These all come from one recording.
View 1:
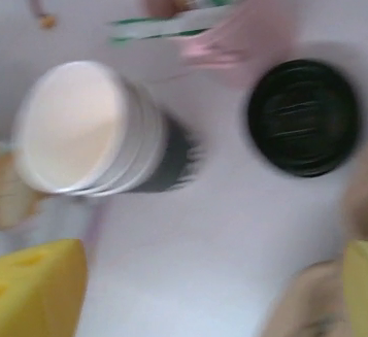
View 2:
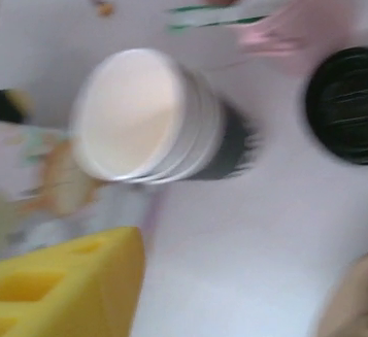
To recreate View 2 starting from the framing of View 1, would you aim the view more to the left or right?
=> Left.
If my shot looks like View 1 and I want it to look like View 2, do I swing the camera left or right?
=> Left.
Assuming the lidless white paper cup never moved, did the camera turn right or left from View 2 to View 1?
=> Right.
